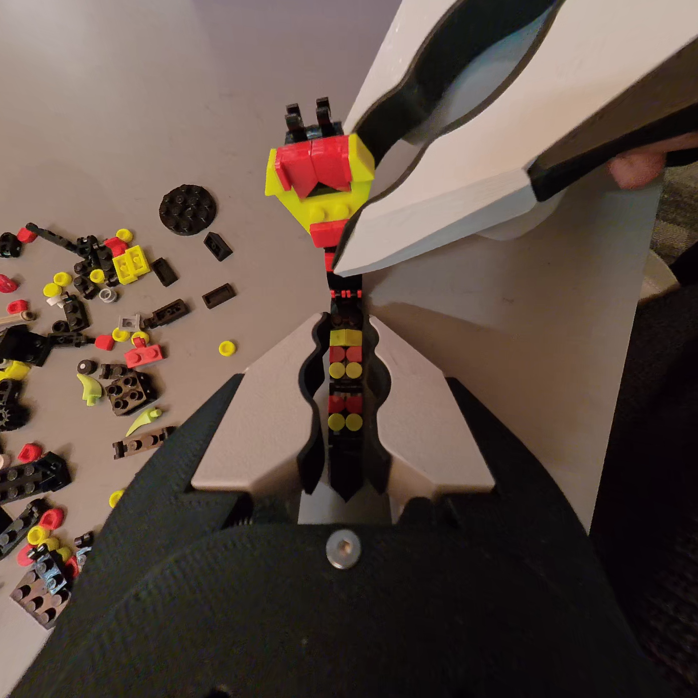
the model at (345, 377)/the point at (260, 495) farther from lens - The model at (345, 377)
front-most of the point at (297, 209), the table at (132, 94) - The point at (297, 209)
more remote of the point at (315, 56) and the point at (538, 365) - The point at (315, 56)
